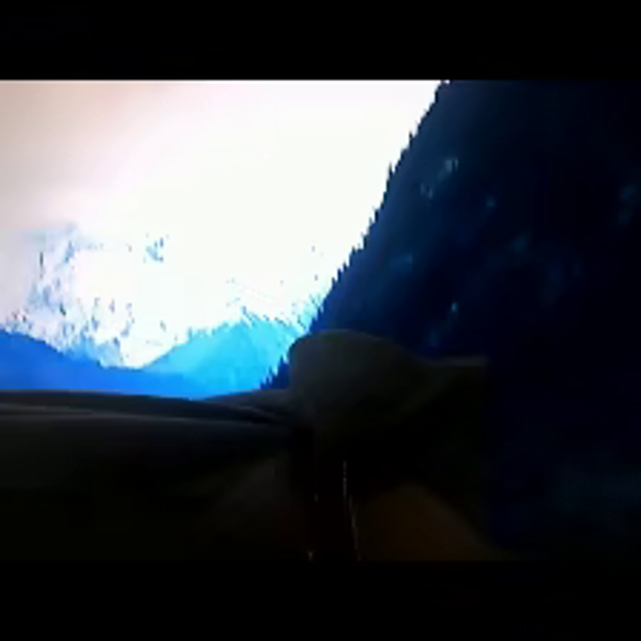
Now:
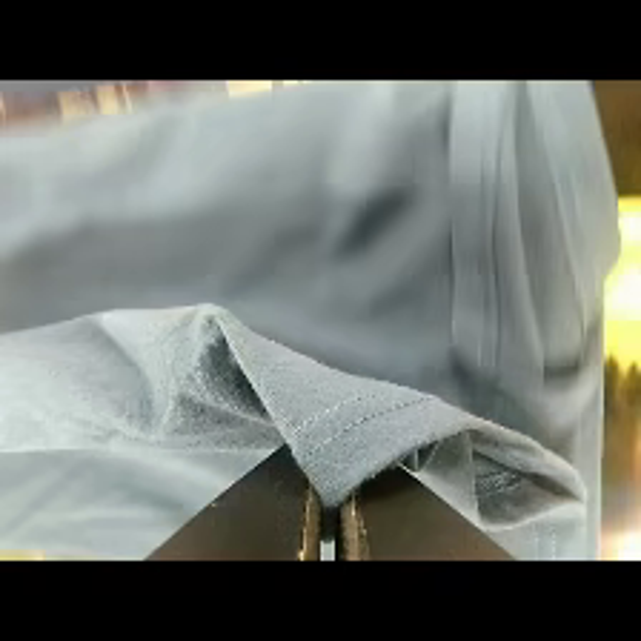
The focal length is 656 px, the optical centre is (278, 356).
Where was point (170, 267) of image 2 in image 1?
out of view
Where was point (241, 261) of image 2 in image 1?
out of view
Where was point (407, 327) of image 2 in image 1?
out of view
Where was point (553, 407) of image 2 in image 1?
out of view
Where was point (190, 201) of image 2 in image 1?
out of view
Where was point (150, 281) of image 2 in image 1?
out of view
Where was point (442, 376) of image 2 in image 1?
out of view
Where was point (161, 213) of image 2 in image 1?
out of view
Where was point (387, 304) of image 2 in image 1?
out of view
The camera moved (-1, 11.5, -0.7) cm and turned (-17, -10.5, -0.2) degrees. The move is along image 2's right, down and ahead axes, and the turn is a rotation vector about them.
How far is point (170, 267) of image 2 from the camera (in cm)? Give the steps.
Same point in image 1: out of view, so can't triangulate
Estimated depth: about 29.7 cm
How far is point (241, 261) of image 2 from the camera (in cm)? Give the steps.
Same point in image 1: out of view, so can't triangulate
Estimated depth: about 29.0 cm
